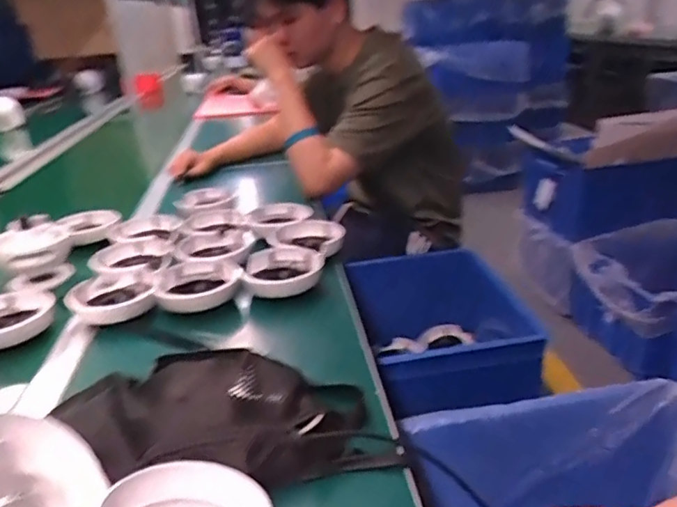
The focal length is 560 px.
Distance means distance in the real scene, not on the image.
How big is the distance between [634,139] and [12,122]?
2685mm

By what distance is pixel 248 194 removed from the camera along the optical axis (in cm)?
157.7

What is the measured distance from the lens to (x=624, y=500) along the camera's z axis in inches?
31.98

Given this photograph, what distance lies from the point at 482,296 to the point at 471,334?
0.111 metres

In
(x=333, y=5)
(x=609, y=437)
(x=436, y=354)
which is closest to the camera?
(x=609, y=437)

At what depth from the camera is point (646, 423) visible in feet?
2.707

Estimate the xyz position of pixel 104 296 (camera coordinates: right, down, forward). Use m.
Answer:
(-0.340, 0.062, 0.808)

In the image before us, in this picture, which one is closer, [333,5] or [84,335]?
[84,335]

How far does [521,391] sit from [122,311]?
0.673 metres

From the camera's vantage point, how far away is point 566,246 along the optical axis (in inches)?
91.32

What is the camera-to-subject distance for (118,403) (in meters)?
0.508

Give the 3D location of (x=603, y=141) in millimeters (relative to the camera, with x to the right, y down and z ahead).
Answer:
(1067, -450, 2242)

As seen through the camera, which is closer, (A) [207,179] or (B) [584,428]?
(B) [584,428]

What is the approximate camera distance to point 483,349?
3.156 ft

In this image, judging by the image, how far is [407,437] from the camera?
2.543 feet

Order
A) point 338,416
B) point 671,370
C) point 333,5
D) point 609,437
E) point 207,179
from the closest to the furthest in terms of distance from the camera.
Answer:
point 338,416 → point 609,437 → point 333,5 → point 207,179 → point 671,370

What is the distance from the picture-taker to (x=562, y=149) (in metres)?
2.213

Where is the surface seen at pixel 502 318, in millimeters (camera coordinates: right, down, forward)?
(399, 158, 1353)

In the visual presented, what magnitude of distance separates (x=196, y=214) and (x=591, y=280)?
4.918 ft

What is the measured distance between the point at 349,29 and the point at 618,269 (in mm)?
1299

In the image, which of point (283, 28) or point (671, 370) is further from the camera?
point (671, 370)

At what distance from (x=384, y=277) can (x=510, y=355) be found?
47.1 centimetres

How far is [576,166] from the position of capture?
7.011 ft
